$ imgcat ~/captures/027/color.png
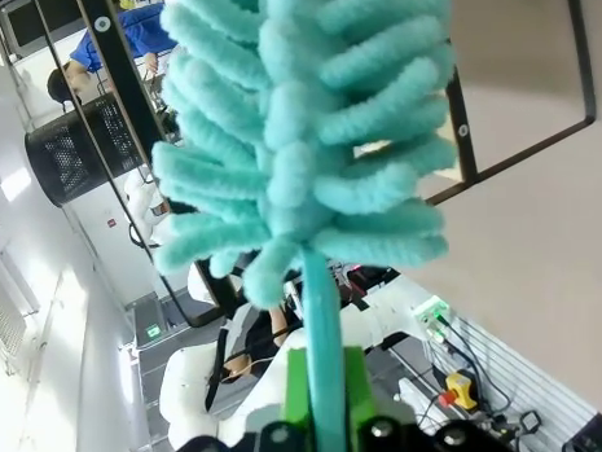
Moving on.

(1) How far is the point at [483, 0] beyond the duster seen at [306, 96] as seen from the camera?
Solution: Approximately 28.6 centimeters
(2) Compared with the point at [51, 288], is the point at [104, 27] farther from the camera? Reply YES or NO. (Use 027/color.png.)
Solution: NO
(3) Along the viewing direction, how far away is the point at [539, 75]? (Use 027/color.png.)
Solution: Approximately 37.7 centimeters
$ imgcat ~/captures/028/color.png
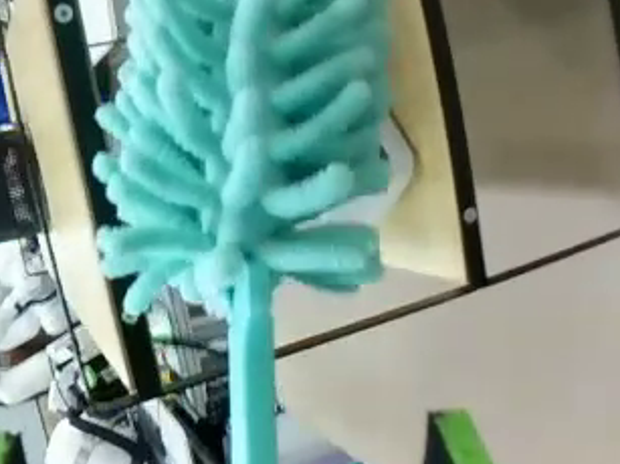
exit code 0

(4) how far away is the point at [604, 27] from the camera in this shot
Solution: Approximately 43.4 centimeters
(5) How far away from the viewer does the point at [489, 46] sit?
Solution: Approximately 54.1 centimeters
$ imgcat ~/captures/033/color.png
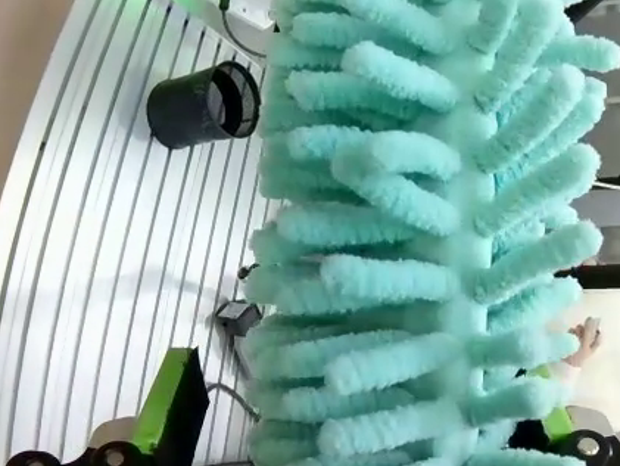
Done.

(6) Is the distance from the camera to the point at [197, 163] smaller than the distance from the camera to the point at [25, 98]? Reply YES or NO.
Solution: NO
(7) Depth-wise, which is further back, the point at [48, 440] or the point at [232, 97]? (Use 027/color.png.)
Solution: The point at [48, 440]
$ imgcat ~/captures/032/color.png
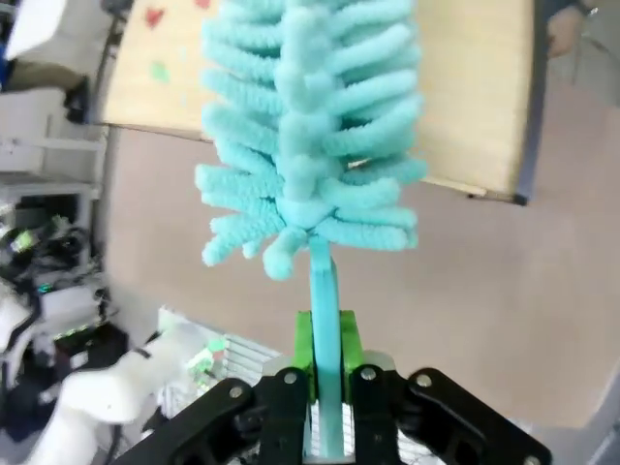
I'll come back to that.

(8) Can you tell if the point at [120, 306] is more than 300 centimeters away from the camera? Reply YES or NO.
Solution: NO
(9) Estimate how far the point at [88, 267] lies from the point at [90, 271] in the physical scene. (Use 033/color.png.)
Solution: Approximately 0.5 centimeters
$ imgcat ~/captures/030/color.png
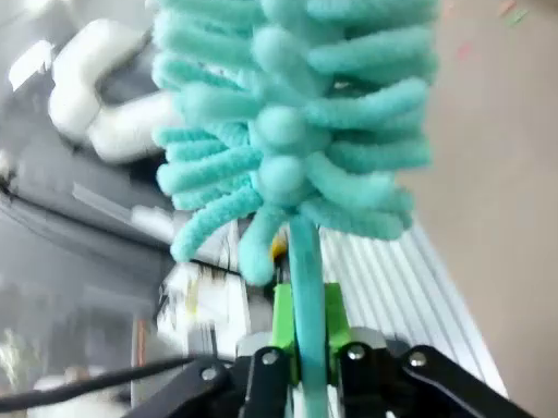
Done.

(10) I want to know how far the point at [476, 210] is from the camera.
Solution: Approximately 46.1 centimeters
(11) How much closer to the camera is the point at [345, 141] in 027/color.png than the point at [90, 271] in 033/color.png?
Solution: 38.9 centimeters
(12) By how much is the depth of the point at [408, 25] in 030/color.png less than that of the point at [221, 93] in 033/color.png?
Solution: 47.2 centimeters
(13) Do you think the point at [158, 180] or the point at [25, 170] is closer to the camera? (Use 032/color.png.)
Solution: The point at [158, 180]
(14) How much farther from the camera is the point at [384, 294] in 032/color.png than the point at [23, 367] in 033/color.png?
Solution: 15.1 centimeters
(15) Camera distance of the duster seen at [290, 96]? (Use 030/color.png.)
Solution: Approximately 9.5 centimeters
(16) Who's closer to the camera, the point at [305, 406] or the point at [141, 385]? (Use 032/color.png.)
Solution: The point at [305, 406]
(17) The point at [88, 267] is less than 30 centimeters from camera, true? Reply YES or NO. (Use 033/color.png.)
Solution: NO
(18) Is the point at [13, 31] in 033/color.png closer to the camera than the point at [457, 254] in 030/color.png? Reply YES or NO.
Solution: YES
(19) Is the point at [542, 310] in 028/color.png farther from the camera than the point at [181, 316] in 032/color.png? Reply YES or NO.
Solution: NO
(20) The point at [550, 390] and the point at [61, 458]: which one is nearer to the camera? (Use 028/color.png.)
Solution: The point at [550, 390]
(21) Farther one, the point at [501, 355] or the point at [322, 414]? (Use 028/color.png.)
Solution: The point at [322, 414]
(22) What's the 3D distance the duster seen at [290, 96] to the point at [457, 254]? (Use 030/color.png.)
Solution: Approximately 44.1 centimeters
